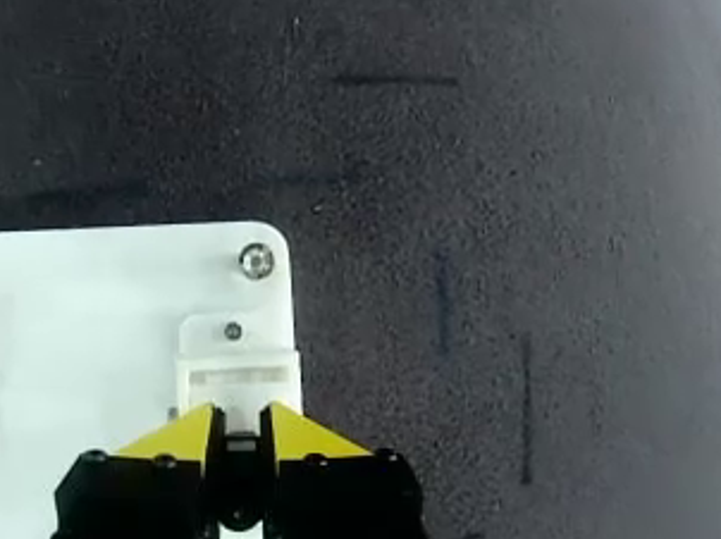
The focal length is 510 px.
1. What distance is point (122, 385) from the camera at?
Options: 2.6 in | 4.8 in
4.8 in
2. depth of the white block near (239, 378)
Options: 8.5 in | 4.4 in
4.4 in
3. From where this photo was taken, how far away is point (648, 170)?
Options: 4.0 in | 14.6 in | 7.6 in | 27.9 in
7.6 in
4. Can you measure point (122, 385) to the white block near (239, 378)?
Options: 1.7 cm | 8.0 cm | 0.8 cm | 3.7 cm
3.7 cm
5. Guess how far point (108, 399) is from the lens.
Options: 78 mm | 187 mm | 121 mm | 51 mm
121 mm
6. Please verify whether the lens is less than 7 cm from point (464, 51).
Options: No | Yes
No
